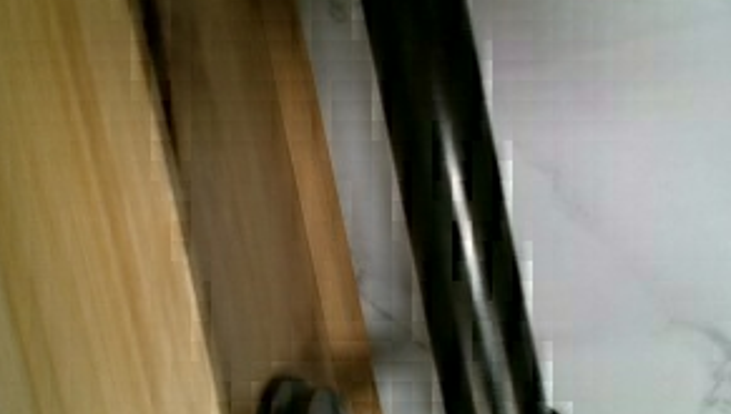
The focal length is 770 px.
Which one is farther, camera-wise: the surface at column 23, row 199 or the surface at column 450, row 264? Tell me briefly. Farther: the surface at column 450, row 264
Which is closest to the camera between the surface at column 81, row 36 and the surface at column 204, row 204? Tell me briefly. The surface at column 81, row 36, I think.
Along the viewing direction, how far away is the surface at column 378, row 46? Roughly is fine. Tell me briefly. About 16cm.
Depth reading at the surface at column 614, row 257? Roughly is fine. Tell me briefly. Depth: 24cm.
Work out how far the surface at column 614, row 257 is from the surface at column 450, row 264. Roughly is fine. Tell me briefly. Roughly 10cm.
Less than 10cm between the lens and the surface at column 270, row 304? No.
